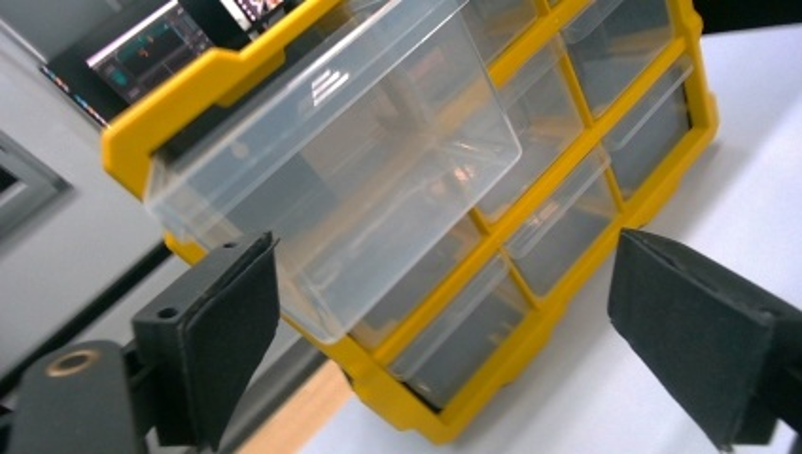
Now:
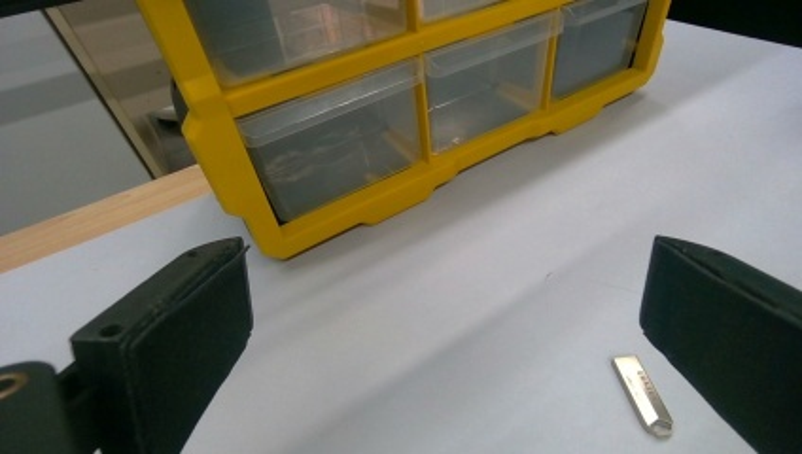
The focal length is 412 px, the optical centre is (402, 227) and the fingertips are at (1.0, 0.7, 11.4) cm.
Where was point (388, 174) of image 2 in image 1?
[509, 332]
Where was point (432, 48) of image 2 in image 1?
[507, 239]
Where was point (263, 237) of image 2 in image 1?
[430, 432]
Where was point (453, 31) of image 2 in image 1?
[518, 217]
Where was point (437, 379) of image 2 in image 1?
out of view
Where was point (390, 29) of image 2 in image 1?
[470, 243]
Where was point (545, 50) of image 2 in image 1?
[602, 172]
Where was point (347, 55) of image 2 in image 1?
[449, 279]
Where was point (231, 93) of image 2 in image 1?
[377, 352]
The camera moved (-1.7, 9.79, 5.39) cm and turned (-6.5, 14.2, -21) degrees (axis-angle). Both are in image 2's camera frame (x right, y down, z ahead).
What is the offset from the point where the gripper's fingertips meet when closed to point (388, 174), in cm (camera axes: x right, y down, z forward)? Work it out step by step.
In image 1: (509, 332)
Lens distortion: small
Without the rotation = (509, 332) rotated by (6.5, -14.2, 21) degrees = (371, 294)
Disparity in y = 294 - 174 = 120 px
Pixels from centre = 294 - 227 = 67 px
Depth = (focal length * move down - pixels from centre * move ahead) / disparity = (412 * 9.79 - 67 * 5.39) / 120 = (4033.48 - 361.13) / 120 = 3672.35 / 120 = 30.6 cm
Right of the camera = (x - centre x) * depth / focal length = (388 - 402) * 30.6 / 412 = -1.0 cm
Down from the camera = (y - centre y) * depth / focal length = (174 - 227) * 30.6 / 412 = -3.9 cm
Offset = (right, down, depth) - fingertips = (-1.0, -3.9, 30.6) - (1.0, 0.7, 11.4) = (-2.0, -4.6, 19.2) cm
Would closing now pinch that exact spot? no
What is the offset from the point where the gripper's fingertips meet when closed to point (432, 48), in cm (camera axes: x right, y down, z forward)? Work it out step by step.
In image 1: (507, 239)
Lens distortion: small
Without the rotation = (507, 239) rotated by (6.5, -14.2, 21) degrees = (402, 211)
Disparity in y = 211 - 48 = 163 px
Pixels from centre = 211 - 227 = -16 px
Depth = (focal length * move down - pixels from centre * move ahead) / disparity = (412 * 9.79 - (-16) * 5.39) / 163 = (4033.48 - (-86.24)) / 163 = 4119.72 / 163 = 25.3 cm
Right of the camera = (x - centre x) * depth / focal length = (432 - 402) * 25.3 / 412 = 1.8 cm
Down from the camera = (y - centre y) * depth / focal length = (48 - 227) * 25.3 / 412 = -11.0 cm
Offset = (right, down, depth) - fingertips = (1.8, -11.0, 25.3) - (1.0, 0.7, 11.4) = (0.8, -11.7, 13.9) cm
Would closing now pinch that exact spot? no
